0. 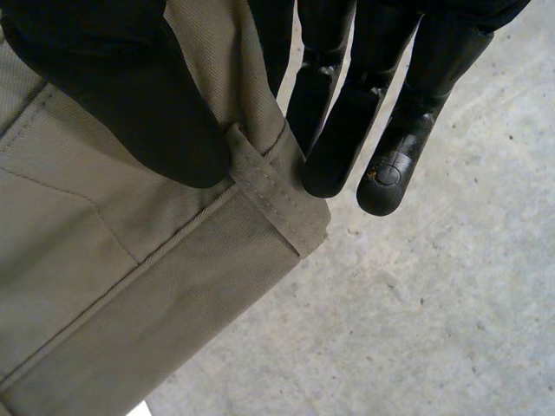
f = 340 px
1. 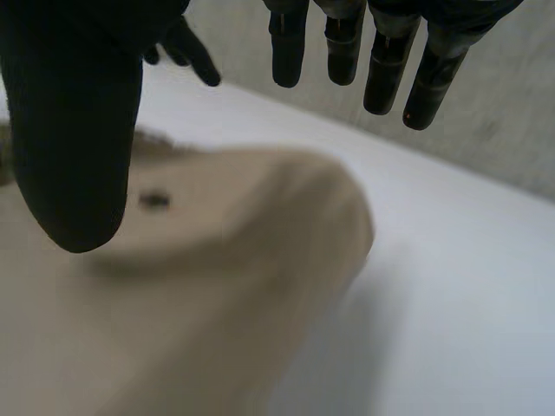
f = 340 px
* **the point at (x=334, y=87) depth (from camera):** 65 cm
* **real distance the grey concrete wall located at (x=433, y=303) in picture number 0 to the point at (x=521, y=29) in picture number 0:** 64 cm
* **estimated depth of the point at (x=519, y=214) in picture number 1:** 47 cm
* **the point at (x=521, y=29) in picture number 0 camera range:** 76 cm
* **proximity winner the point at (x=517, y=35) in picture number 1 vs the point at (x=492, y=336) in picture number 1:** the point at (x=492, y=336) in picture number 1
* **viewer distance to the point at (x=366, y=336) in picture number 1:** 30 cm
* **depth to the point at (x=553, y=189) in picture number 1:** 51 cm
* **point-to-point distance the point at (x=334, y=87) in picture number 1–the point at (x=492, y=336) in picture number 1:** 49 cm
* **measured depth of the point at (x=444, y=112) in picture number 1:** 56 cm
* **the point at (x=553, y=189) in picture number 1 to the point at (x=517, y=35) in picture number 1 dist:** 23 cm
